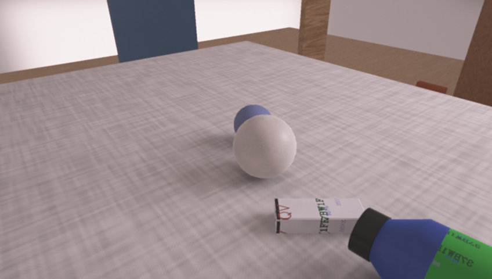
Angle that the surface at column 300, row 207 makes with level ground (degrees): 0
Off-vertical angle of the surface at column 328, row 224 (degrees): 0
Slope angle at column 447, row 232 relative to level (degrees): 12
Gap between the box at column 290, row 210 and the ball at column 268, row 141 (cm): 2.8
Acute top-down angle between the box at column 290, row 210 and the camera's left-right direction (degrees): 0
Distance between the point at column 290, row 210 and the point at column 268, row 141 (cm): 5.8
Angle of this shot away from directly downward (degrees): 61
